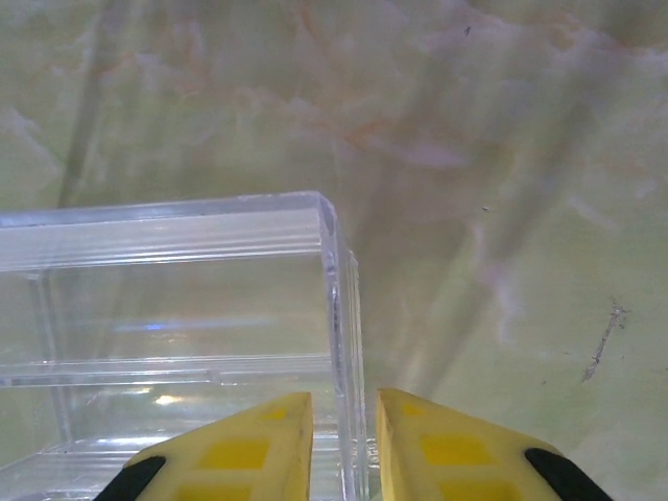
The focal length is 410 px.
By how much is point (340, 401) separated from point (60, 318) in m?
0.10

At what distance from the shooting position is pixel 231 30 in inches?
4.69

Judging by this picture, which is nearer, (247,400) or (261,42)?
(261,42)

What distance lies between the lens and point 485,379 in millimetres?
134

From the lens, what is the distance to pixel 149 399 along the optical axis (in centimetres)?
14.1

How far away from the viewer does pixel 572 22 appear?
114 millimetres

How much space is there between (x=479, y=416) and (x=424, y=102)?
104 mm

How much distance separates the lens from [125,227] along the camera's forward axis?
0.13m

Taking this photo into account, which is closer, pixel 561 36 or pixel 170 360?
pixel 561 36

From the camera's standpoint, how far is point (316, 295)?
13.2 cm

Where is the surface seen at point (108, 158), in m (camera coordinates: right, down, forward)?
(-0.073, -0.029, 0.128)

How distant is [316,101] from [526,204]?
7.1 cm

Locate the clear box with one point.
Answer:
(167, 235)

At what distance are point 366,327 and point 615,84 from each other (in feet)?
0.34

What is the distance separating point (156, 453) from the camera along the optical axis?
6.5 cm

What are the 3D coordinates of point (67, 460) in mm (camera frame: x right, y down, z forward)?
(-101, 78, 150)

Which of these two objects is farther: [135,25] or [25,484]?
[25,484]

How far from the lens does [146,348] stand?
0.14 metres
